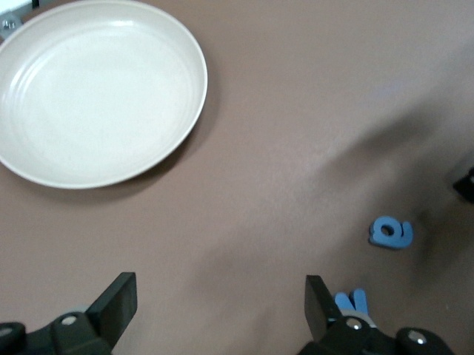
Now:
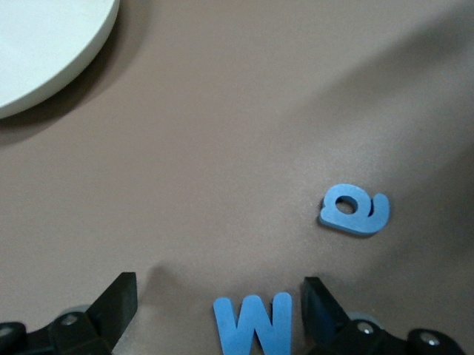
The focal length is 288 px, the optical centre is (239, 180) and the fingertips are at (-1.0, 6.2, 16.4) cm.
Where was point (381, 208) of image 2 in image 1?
[408, 231]
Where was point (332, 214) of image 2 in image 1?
[379, 236]
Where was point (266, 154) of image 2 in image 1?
[319, 195]
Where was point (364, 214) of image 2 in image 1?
[398, 236]
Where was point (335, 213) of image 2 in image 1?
[381, 235]
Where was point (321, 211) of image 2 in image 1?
[372, 234]
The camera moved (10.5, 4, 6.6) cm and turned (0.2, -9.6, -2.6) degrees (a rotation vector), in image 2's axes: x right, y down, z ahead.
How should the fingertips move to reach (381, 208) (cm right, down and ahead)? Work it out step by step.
Same point in image 1: (408, 231)
Lens distortion: small
Without the rotation = (408, 231) rotated by (-0.2, 9.6, 2.6) degrees = (478, 248)
Shift in x = 478 - 381 = 97 px
Pixels from centre = 478 - 239 = 239 px
Depth = (focal length * move right - pixels from centre * move ahead) / shift = (288 * 10.5 - 239 * 6.6) / 97 = (3024 - 1577.4) / 97 = 1446.6 / 97 = 14.9 cm
Right of the camera = (x - centre x) * depth / focal length = (381 - 239) * 14.9 / 288 = 7.3 cm
Down from the camera = (y - centre y) * depth / focal length = (208 - 180) * 14.9 / 288 = 1.4 cm
From the fingertips = (right, down, depth) - fingertips = (7.3, 1.4, 14.9) - (-1.0, 6.2, 16.4) = (8.3, -4.8, -1.5) cm
Would closing now pinch that exact spot? no
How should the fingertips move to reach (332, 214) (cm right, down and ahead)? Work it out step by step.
Same point in image 1: (379, 236)
Lens distortion: small
Without the rotation = (379, 236) rotated by (-0.2, 9.6, 2.6) degrees = (442, 251)
Shift in x = 442 - 332 = 110 px
Pixels from centre = 442 - 239 = 203 px
Depth = (focal length * move right - pixels from centre * move ahead) / shift = (288 * 10.5 - 203 * 6.6) / 110 = (3024 - 1339.8) / 110 = 1684.2 / 110 = 15.3 cm
Right of the camera = (x - centre x) * depth / focal length = (332 - 239) * 15.3 / 288 = 4.9 cm
Down from the camera = (y - centre y) * depth / focal length = (214 - 180) * 15.3 / 288 = 1.8 cm
From the fingertips = (right, down, depth) - fingertips = (4.9, 1.8, 15.3) - (-1.0, 6.2, 16.4) = (5.9, -4.4, -1.1) cm
Would closing now pinch that exact spot? no
